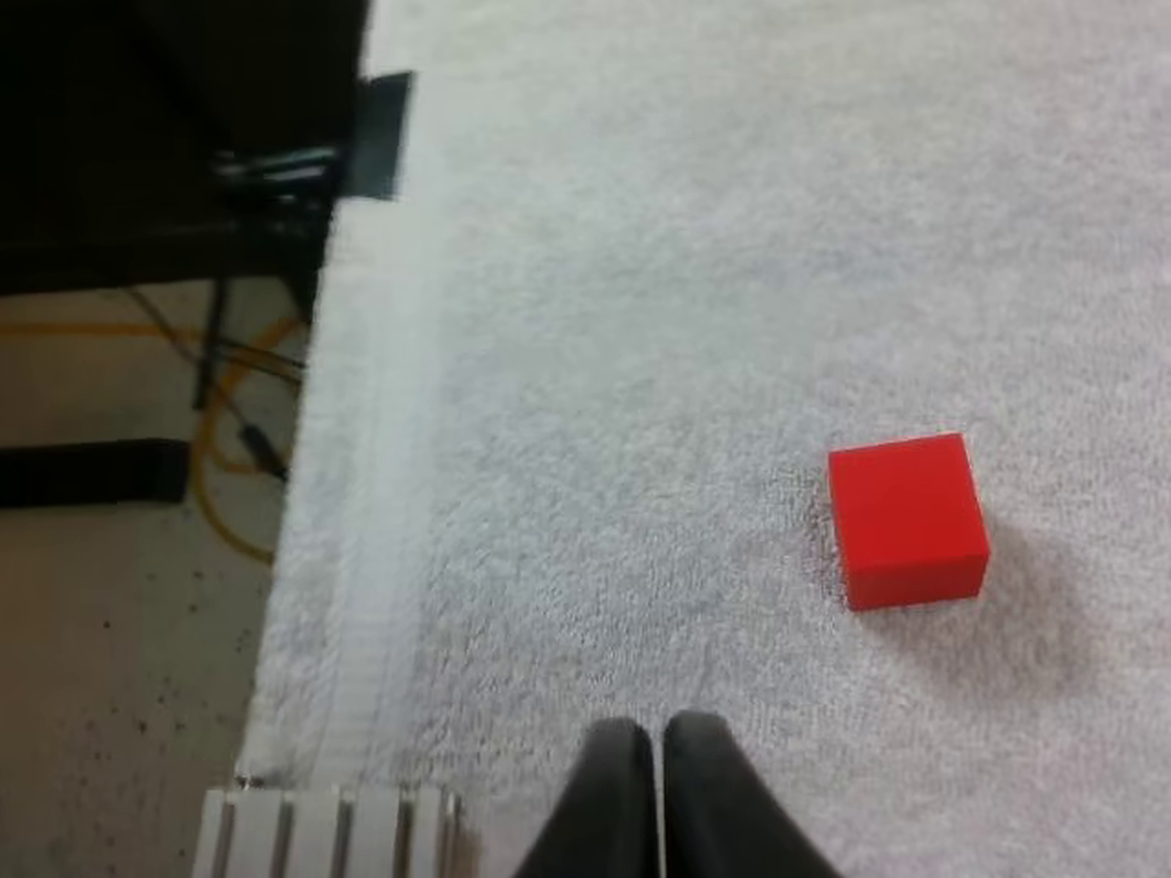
A grasp on the red cube requires a jaw opening of about 4 centimetres.
The range from the camera to the red cube is 31 centimetres.
